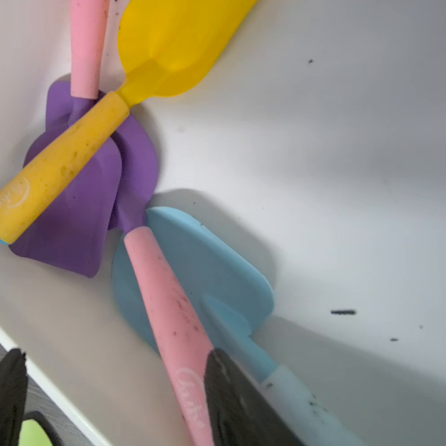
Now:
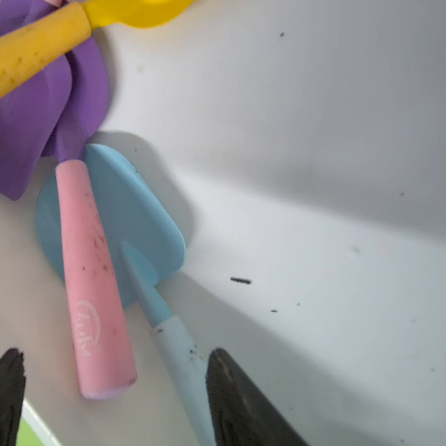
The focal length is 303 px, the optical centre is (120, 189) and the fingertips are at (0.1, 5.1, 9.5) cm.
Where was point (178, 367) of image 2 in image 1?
[302, 423]
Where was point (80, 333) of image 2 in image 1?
[188, 403]
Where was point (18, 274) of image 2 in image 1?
[110, 350]
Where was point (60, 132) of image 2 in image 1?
[120, 205]
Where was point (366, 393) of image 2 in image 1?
out of view
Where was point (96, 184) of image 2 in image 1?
[165, 245]
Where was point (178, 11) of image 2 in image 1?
[205, 70]
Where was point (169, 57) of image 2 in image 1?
[207, 111]
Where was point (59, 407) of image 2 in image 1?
out of view
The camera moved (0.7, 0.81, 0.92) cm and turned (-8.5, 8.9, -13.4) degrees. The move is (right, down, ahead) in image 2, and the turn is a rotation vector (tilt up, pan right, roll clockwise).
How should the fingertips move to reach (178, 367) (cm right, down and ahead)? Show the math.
In image 1: (302, 423)
Lens distortion: small
Corrected for the turn = (302, 423) rotated by (8.5, -8.9, 13.4) degrees = (186, 372)
Disparity in x = 186 − 178 = 8 px, too small to triangulate
Depth by eye ≈ 14.3 cm
Right of the camera ≈ 2.7 cm
Down from the camera ≈ 7.9 cm
Offset = (right, down, depth) − fingertips = (2.7, 7.9, 14.3) − (0.1, 5.1, 9.5) = (2.6, 2.8, 4.8) cm
Is that point where the fingertips would close? no
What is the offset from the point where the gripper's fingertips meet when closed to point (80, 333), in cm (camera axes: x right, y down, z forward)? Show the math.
In image 1: (188, 403)
Lens distortion: small, but non-square pixels can throw off triangulation
Depth by eye ≈ 13.0 cm
Right of the camera ≈ -1.7 cm
Down from the camera ≈ 5.8 cm
Offset = (right, down, depth) − fingertips = (-1.7, 5.8, 13.0) − (0.1, 5.1, 9.5) = (-1.8, 0.7, 3.5) cm
Is that point where the fingertips would close? no
